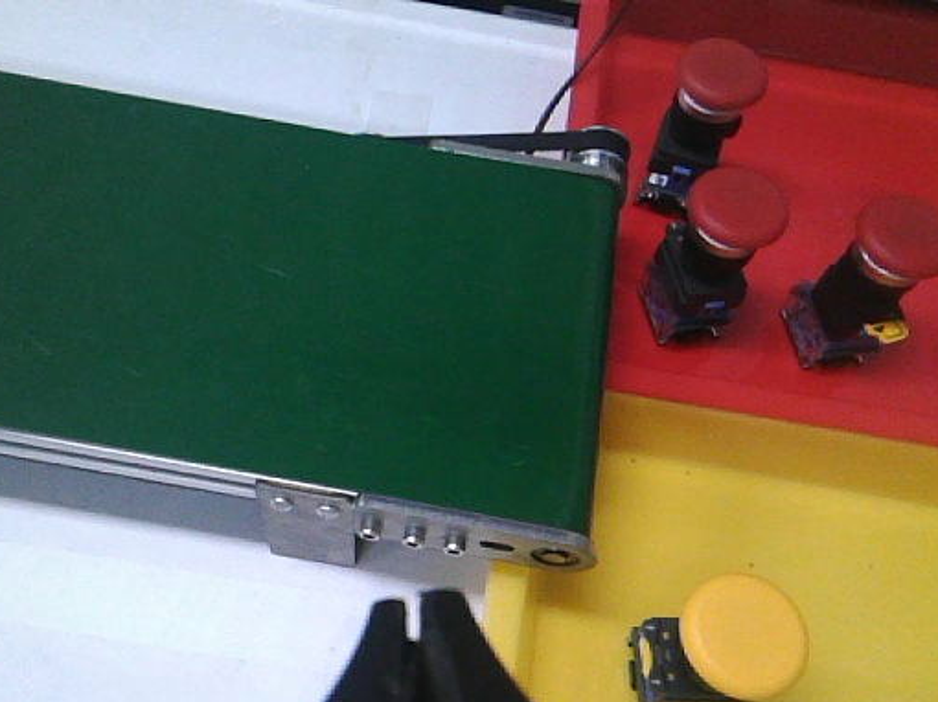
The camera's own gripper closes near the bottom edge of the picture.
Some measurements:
**Question:** Is the yellow button located at (743, 634) less than 9.4 cm from the gripper's fingertips? Reply YES or NO.
**Answer:** NO

